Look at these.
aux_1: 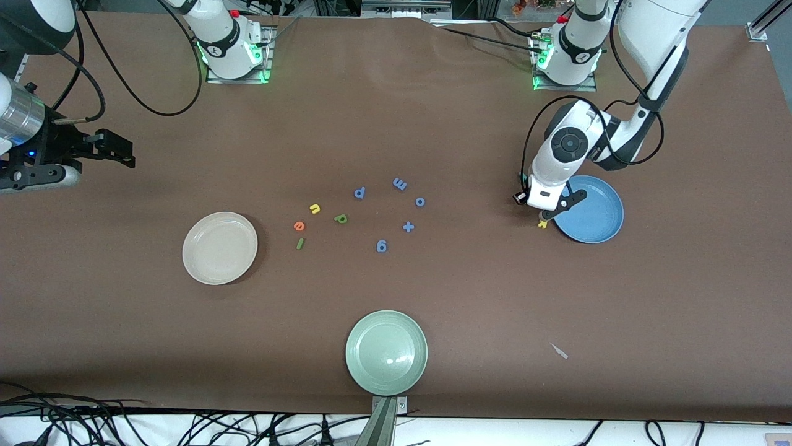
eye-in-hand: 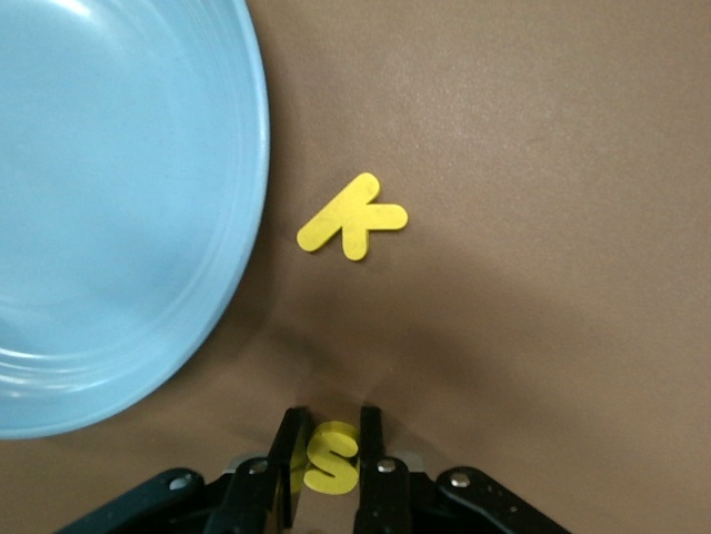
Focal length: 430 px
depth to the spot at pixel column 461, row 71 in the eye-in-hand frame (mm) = 136
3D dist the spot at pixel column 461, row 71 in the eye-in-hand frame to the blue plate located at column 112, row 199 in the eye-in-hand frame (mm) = 127
